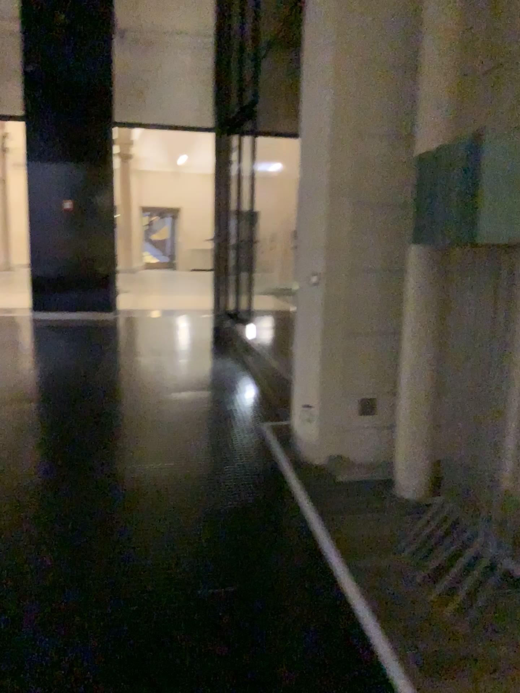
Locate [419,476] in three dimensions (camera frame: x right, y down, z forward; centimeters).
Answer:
(89, 76, 318)

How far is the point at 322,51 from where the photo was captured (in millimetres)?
3402

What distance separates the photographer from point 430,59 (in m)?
3.45

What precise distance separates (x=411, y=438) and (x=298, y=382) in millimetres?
908

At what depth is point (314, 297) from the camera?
359cm

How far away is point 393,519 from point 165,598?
4.37 feet

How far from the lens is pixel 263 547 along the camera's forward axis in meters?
2.50

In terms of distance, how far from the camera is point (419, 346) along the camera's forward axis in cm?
295

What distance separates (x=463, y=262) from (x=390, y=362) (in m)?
0.91

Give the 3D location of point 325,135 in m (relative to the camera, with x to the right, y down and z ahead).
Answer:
(0.40, -1.22, 3.45)

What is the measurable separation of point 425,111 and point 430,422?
1.86 m

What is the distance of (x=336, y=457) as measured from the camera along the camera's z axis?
146 inches

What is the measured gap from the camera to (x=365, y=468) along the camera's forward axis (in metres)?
3.78

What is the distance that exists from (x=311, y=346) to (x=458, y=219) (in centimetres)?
157

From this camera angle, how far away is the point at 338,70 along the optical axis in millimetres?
3414

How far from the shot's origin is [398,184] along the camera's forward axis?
322 centimetres

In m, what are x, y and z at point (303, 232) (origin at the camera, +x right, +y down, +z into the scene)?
(0.28, -0.66, 3.61)

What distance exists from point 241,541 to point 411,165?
2.14 metres
